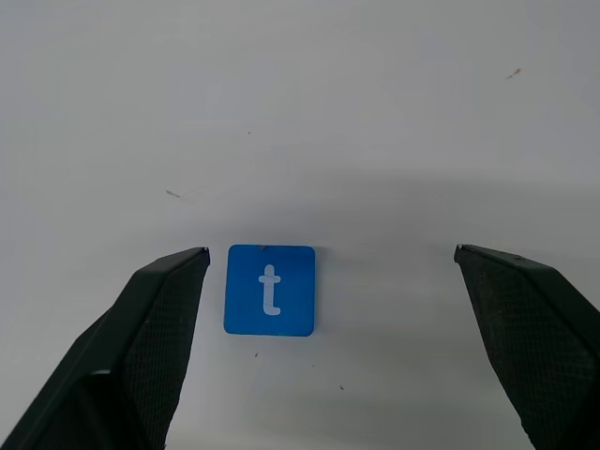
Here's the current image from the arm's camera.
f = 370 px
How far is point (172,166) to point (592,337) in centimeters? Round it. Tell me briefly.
Looks like 14 centimeters.

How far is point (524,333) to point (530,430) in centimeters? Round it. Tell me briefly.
Looks like 2 centimeters.

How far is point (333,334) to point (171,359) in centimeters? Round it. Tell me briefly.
Looks like 6 centimeters.

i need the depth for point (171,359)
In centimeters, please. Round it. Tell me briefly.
Point (171,359) sits about 7 centimeters away.

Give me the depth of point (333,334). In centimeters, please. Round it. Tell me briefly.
I'd estimate 12 centimeters.

